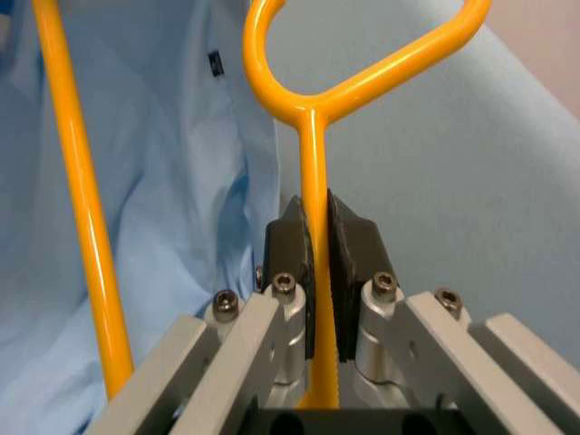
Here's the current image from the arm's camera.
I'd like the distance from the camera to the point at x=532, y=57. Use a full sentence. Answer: The point at x=532, y=57 is at a depth of 45.0 centimetres.
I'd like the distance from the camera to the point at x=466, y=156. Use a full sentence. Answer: The point at x=466, y=156 is at a depth of 42.9 centimetres.
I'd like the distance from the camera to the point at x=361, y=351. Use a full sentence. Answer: The point at x=361, y=351 is at a depth of 9.2 centimetres.
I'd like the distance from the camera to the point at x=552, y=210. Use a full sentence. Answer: The point at x=552, y=210 is at a depth of 38.6 centimetres.
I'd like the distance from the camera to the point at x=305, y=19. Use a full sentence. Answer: The point at x=305, y=19 is at a depth of 53.1 centimetres.
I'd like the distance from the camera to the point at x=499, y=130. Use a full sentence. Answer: The point at x=499, y=130 is at a depth of 40.5 centimetres.
